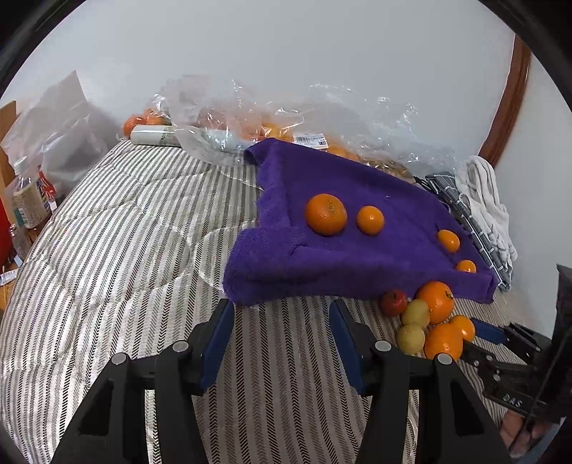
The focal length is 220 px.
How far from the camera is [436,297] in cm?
15.7

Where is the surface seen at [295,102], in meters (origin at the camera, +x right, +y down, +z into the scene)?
(0.023, -0.262, 0.334)

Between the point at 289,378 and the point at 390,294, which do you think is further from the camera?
the point at 390,294

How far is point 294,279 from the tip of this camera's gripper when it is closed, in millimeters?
20

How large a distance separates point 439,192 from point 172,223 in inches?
20.91

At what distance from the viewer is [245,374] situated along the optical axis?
0.362 feet

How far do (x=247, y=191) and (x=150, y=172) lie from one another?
4.78 inches

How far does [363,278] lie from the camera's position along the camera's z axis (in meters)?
0.15

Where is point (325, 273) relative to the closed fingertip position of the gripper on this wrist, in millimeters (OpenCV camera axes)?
(29, -18, 14)

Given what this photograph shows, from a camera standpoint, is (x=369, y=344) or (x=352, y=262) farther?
(x=352, y=262)

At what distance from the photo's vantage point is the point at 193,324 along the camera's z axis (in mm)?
121

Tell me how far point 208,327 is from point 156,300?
6.3 centimetres

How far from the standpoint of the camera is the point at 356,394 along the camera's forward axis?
115 mm

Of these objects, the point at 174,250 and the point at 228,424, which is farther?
the point at 174,250

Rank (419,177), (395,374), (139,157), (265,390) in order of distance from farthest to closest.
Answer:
(419,177)
(139,157)
(265,390)
(395,374)

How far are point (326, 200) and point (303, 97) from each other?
278 millimetres

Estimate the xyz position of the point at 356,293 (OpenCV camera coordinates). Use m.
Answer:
(0.059, 0.036, 0.167)

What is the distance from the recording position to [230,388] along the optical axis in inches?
4.00

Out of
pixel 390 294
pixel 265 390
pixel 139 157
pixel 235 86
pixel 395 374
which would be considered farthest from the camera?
pixel 235 86

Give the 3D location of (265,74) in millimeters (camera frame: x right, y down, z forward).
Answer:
(-33, -324, 316)

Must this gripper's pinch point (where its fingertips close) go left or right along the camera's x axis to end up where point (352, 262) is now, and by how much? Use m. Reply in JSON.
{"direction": "right", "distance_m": 0.048}

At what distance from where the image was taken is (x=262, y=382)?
0.358ft

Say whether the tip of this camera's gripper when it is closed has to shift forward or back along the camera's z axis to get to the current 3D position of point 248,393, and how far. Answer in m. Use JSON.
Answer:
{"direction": "back", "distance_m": 0.028}

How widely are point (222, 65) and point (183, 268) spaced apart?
0.38 meters

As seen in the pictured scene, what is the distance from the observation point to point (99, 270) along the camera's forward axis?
0.12 meters

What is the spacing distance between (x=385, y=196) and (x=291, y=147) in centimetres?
17.5

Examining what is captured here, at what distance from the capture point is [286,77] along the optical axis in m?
0.32
